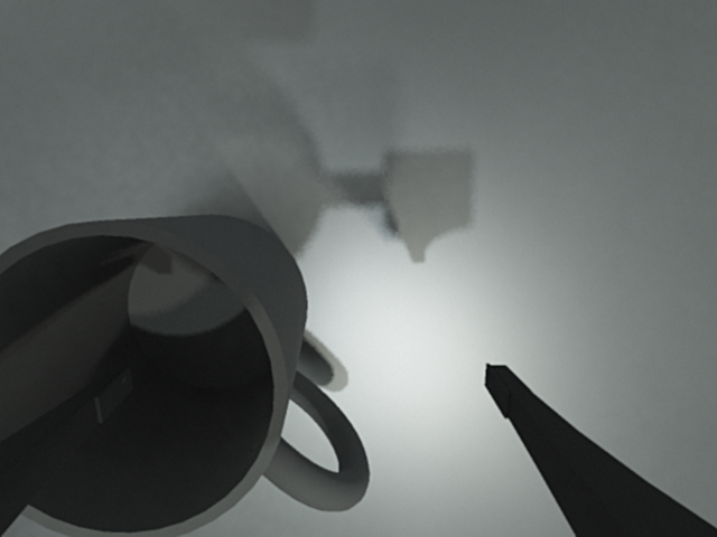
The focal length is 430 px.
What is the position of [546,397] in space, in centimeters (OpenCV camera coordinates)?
(8.1, 5.6, 18.9)

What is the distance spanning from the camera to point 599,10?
16.8cm

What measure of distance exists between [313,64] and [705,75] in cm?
15.4

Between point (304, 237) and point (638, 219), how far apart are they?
137 mm

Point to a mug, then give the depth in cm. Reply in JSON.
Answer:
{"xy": [175, 359], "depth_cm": 17.2}

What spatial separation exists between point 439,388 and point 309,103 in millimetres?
128

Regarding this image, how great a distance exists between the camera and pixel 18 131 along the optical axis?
0.526 ft

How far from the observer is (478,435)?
0.621 ft

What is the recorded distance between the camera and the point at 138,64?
6.29 inches

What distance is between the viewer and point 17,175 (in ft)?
0.533

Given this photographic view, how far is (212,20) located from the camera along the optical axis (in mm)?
159

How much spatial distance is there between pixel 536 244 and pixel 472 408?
0.075 metres

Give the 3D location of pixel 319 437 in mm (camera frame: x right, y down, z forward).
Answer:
(-17, 73, 185)

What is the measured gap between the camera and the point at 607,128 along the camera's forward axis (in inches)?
6.86

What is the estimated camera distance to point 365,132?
0.168 meters
